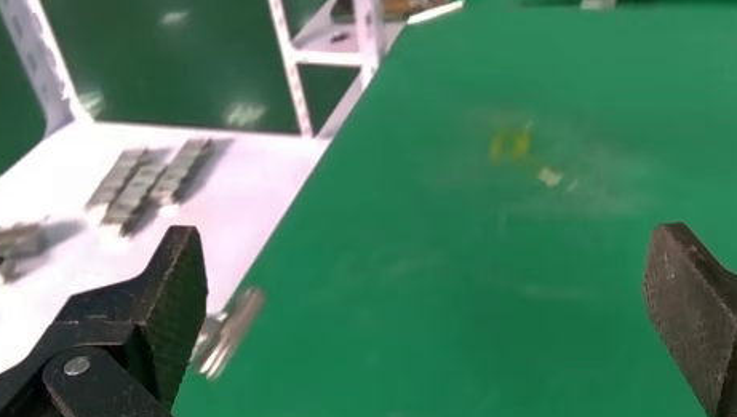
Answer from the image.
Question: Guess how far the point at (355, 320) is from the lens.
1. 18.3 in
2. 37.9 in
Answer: 1. 18.3 in

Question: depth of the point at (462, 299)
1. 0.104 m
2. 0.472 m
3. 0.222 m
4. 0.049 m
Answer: 2. 0.472 m

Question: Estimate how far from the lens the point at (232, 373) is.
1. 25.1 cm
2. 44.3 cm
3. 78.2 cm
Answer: 2. 44.3 cm

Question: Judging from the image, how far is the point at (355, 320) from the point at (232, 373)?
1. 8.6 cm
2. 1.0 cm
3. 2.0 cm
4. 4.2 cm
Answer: 1. 8.6 cm

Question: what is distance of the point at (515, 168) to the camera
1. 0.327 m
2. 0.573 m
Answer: 2. 0.573 m

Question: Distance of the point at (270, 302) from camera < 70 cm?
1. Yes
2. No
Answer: 1. Yes

